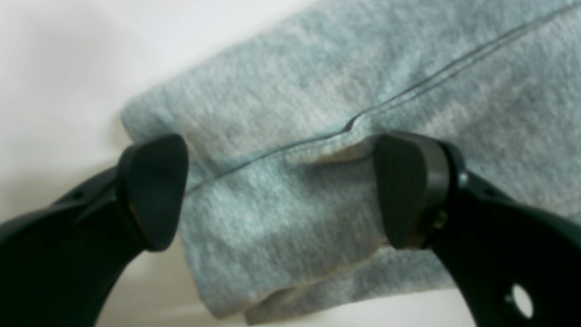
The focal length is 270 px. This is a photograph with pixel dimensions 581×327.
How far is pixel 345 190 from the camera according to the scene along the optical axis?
0.128m

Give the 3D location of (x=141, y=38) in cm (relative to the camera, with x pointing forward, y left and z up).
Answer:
(13.2, 7.2, 6.1)

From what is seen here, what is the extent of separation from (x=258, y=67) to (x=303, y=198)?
63 millimetres

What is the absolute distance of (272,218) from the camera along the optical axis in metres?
0.131

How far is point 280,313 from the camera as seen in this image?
15.3 cm

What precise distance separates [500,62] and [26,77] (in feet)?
0.762

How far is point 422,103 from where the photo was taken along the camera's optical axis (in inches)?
4.68

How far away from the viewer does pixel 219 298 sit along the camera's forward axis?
14.1 cm

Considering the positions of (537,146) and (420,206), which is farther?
(537,146)

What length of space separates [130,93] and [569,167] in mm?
207

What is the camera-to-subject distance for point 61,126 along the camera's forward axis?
0.149 m

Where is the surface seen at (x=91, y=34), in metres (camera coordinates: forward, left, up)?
(0.135, 0.100, 0.064)

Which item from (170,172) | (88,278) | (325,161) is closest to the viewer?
(88,278)

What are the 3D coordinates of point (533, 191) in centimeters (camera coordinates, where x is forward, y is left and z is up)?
(12.1, -10.9, -1.3)

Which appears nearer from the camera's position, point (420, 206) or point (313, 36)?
point (420, 206)

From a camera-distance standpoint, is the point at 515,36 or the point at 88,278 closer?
the point at 88,278

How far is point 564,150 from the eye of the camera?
116mm

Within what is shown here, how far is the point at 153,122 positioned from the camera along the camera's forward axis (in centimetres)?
12.9

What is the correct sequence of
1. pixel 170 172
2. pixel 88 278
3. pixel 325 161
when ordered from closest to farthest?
1. pixel 88 278
2. pixel 170 172
3. pixel 325 161

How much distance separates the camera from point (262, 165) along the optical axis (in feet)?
0.421

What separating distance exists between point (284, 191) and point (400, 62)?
0.077m

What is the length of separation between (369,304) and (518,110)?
0.394 ft

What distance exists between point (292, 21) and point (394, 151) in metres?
0.075
